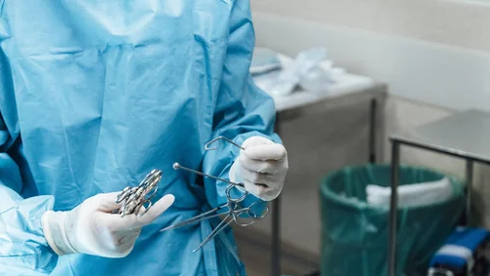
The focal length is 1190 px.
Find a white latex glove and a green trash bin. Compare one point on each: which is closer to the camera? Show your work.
White latex glove: pixel (98, 227), depth ≈ 183.6 cm
Green trash bin: pixel (371, 228), depth ≈ 312.8 cm
Comparison: 183.6 < 312.8
Closer: white latex glove
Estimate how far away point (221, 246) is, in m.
2.12
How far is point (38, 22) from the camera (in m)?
1.98
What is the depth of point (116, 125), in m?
2.00
